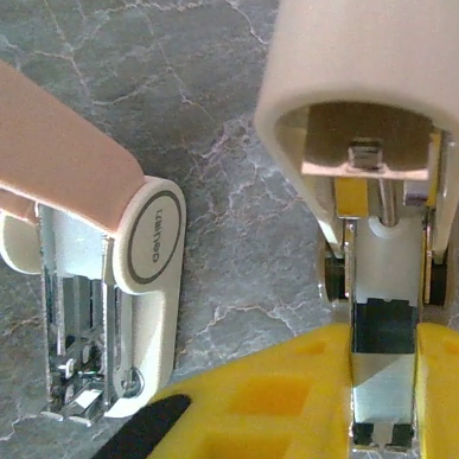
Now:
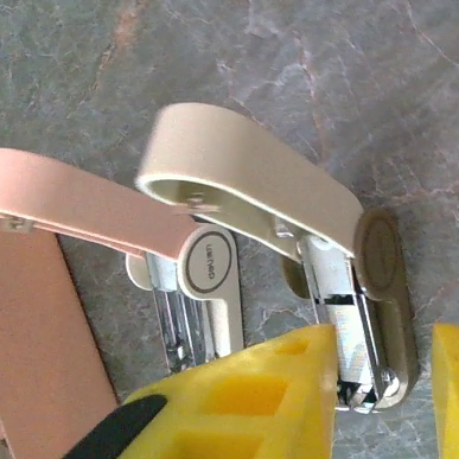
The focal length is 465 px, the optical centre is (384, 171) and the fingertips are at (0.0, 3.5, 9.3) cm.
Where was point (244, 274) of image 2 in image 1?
[193, 255]
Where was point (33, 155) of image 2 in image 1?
out of view
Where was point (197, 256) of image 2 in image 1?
[143, 228]
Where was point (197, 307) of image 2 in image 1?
[117, 304]
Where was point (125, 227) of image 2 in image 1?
[45, 172]
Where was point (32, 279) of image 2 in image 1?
out of view
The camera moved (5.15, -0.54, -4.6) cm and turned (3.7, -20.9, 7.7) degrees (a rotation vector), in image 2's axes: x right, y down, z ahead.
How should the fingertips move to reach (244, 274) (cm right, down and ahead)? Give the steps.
Same point in image 1: (193, 255)
Lens distortion: small
With the camera's turn undone = (193, 255) rotated by (-3.7, 20.9, -7.7) degrees = (384, 292)
Disparity in x = 384 - 244 = 140 px
Pixels from centre = 384 - 384 = 0 px
Depth = (focal length * move right - pixels from centre * move ahead) / disparity = (465 * 5.15 - 0 * (-4.6)) / 140 = (2394.75 - 0) / 140 = 2394.75 / 140 = 17.1 cm
Right of the camera = (x - centre x) * depth / focal length = (244 - 384) * 17.1 / 465 = -5.1 cm
Down from the camera = (y - centre y) * depth / focal length = (274 - 171) * 17.1 / 465 = 3.8 cm
Offset = (right, down, depth) - fingertips = (-5.1, 3.8, 17.1) - (0.0, 3.5, 9.3) = (-5.1, 0.3, 7.8) cm
Between the fingers? no
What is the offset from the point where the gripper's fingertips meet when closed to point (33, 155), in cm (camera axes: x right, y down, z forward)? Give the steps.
Same point in image 1: out of view, so can't triangulate
Estimated depth: about 11.4 cm
Right of the camera = (x - centre x) * depth / focal length = (33 - 384) * 11.4 / 465 = -8.6 cm
Down from the camera = (y - centre y) * depth / focal length = (155 - 171) * 11.4 / 465 = -0.4 cm
Offset = (right, down, depth) - fingertips = (-8.6, -0.4, 11.4) - (0.0, 3.5, 9.3) = (-8.6, -3.9, 2.1) cm
Between the fingers? no
